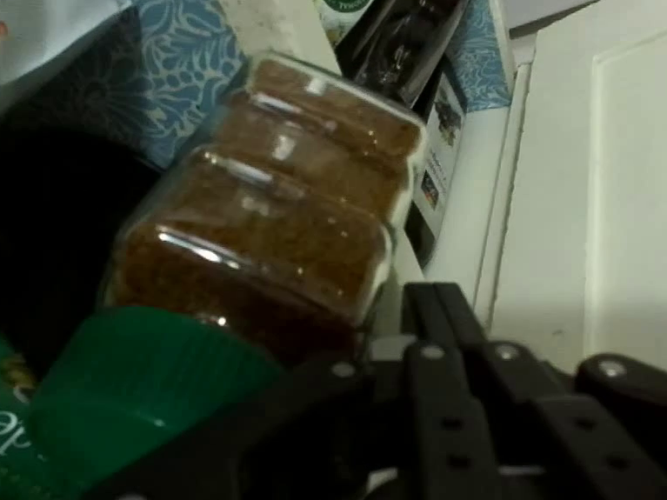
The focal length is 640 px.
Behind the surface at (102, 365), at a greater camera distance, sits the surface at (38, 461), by 34 mm.
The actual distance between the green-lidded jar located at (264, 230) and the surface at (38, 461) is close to 86 mm.
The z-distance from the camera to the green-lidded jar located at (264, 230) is 140 mm.
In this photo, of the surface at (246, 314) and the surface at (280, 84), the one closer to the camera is the surface at (246, 314).
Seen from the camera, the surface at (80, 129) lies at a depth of 238 mm.
